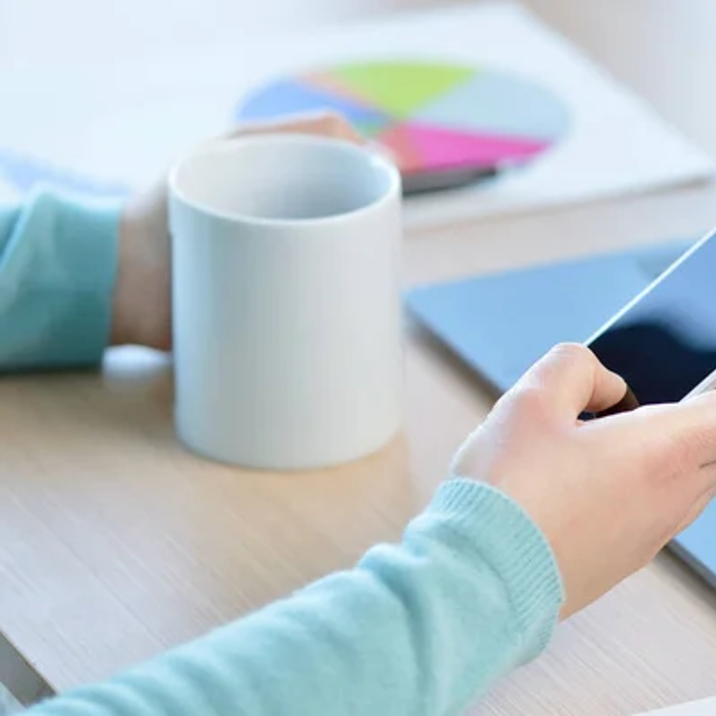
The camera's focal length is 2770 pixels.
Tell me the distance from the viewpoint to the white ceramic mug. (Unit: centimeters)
I'd estimate 90.6 cm.
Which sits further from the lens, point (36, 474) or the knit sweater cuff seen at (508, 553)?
Point (36, 474) is further.
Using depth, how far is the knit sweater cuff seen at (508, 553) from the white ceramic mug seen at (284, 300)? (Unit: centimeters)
Roughly 15.1 cm in a straight line.
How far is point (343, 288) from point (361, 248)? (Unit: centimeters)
Roughly 1.4 cm.
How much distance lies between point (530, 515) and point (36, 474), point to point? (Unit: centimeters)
21.0 cm or so.
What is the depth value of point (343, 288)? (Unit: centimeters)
It's about 91.1 cm away.
